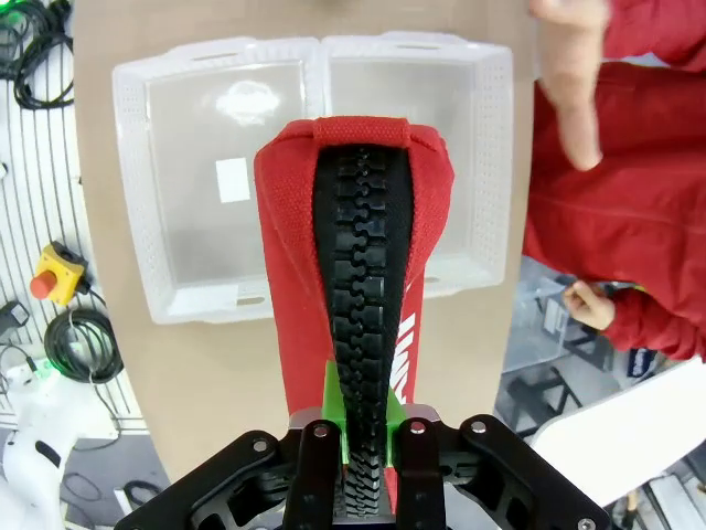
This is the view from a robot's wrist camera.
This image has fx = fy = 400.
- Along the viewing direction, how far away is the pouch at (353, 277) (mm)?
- Somewhere near 100 mm.
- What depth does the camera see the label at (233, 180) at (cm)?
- Looks like 44.9 cm.
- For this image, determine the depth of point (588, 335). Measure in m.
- Roughly 1.627 m.
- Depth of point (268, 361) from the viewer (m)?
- Around 0.547 m.
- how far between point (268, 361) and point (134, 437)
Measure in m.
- Roughly 1.552 m.
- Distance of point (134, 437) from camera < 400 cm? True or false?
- True
